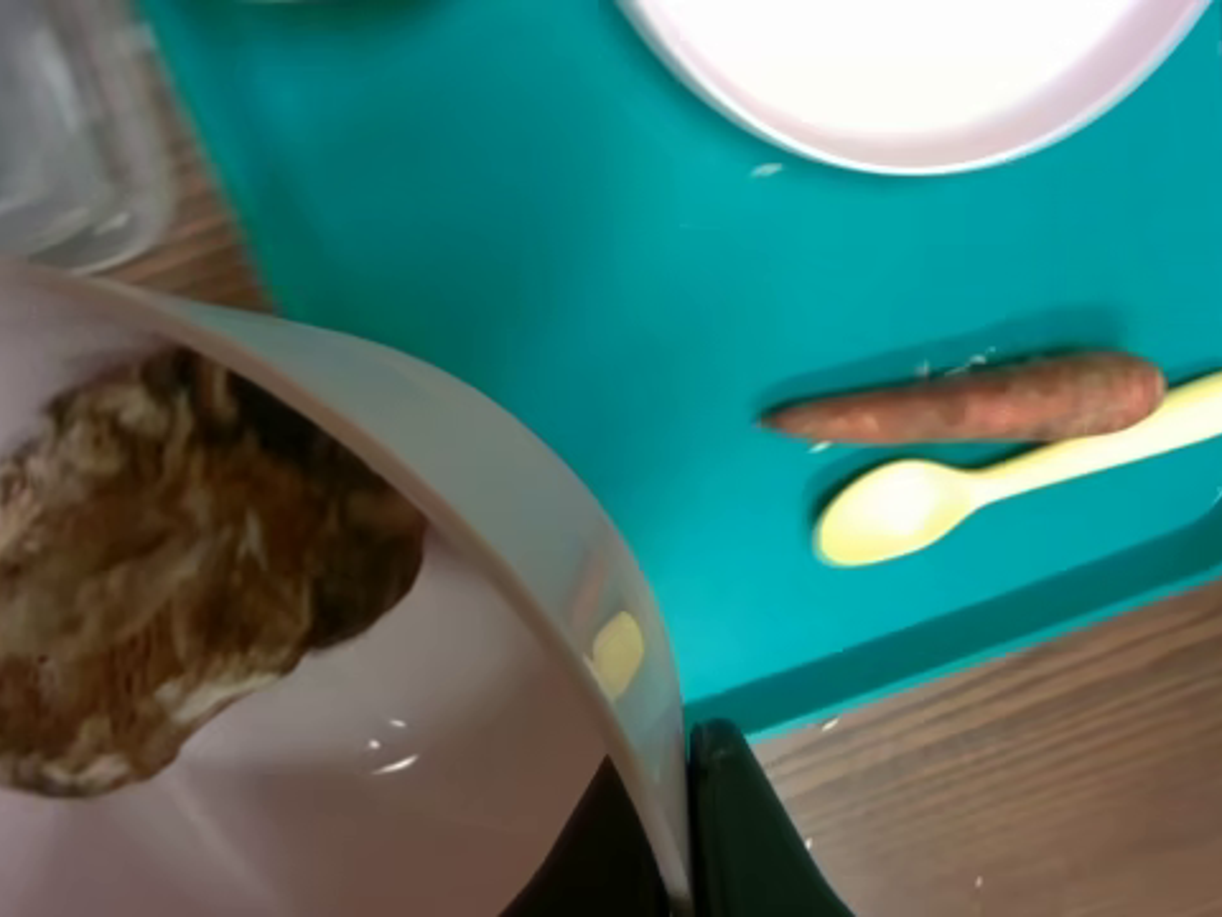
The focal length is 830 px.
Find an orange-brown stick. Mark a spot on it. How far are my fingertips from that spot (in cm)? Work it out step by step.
Where the fingertips would meet: pixel (674, 753), depth ≈ 9.5 cm
Orange-brown stick: pixel (1083, 393), depth ≈ 25.1 cm
Forward = object depth − fingertip depth = 25.1 − 9.5 = 15.6 cm
Right of the fingertips ≈ 12.3 cm
Down from the fingertips ≈ -5.4 cm
Total distance = √(forward² + right² + down²) = √(15.6² + 12.3² + (-5.4)²) = 20.6 cm
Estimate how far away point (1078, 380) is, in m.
0.251
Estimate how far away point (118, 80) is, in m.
0.210
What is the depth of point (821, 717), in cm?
29.2
